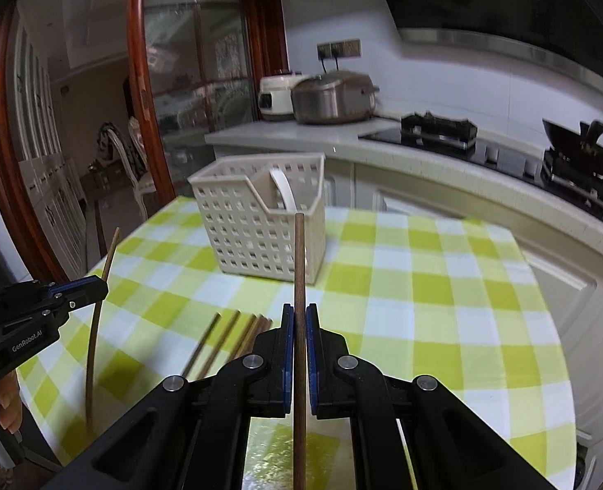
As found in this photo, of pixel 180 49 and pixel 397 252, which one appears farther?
pixel 180 49

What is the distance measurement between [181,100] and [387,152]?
1.06 metres

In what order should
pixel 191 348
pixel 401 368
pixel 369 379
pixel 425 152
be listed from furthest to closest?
pixel 425 152, pixel 191 348, pixel 401 368, pixel 369 379

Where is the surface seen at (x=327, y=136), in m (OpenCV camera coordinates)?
(0.074, -0.307, 0.671)

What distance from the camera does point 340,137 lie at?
64.2 cm

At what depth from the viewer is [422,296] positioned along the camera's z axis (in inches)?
11.32

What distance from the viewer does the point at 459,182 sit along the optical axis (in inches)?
16.26

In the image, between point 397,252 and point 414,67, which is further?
point 414,67

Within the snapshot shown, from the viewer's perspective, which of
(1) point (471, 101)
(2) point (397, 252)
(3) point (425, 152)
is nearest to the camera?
(2) point (397, 252)

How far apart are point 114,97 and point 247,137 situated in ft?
16.81

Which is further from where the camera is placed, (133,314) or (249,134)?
(249,134)

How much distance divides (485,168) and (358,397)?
548mm

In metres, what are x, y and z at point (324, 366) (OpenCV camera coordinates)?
(0.007, 0.039, 0.074)

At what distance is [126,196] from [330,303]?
404.4cm

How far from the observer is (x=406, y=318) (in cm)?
26.4

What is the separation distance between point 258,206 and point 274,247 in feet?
0.18

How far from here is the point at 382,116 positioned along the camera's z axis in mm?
977

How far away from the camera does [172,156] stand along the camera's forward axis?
1.10 meters

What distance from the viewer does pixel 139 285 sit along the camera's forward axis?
1.134 ft

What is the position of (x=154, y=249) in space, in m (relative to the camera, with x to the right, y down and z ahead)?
(-0.285, 0.007, 0.433)

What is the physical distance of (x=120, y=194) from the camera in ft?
10.86

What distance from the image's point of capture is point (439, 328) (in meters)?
0.24

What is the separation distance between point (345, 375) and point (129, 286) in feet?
1.33
